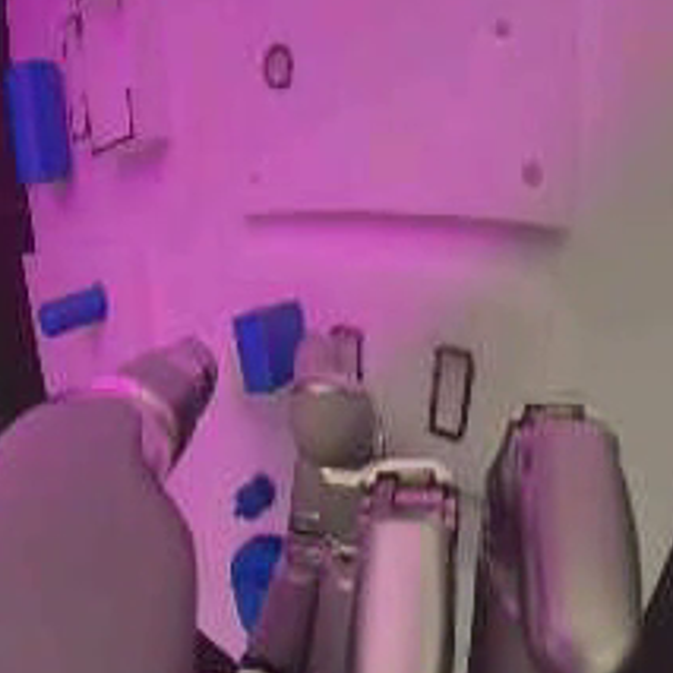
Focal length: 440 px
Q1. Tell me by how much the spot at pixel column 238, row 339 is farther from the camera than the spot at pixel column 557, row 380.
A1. 0.8 inches behind.

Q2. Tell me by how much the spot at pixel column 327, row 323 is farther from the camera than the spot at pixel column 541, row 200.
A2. 1.7 inches behind.

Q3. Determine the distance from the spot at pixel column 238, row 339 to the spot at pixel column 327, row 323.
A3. I get 1.3 inches.

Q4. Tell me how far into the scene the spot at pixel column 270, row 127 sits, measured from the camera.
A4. Roughly 5.8 inches.

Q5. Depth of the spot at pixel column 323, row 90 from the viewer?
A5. Estimated at 5.2 inches.

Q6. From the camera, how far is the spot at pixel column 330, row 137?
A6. It's about 5.3 inches away.

